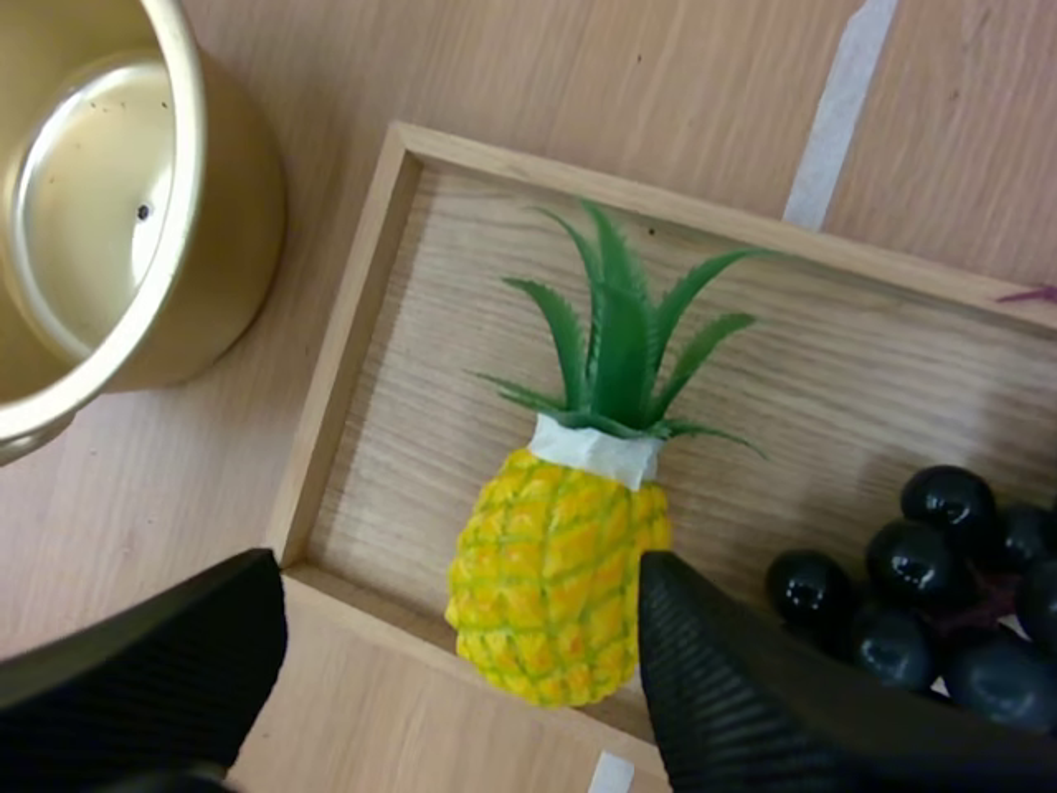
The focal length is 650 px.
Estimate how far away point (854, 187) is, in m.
0.190
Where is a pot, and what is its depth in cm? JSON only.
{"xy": [144, 210], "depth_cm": 25.3}
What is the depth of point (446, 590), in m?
0.217
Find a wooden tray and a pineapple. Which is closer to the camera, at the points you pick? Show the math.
Wooden tray: at (886, 364), depth: about 18.2 cm
Pineapple: at (559, 529), depth: about 14.9 cm
Comparison: 14.9 < 18.2
Closer to the camera: pineapple
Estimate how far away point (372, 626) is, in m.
0.207
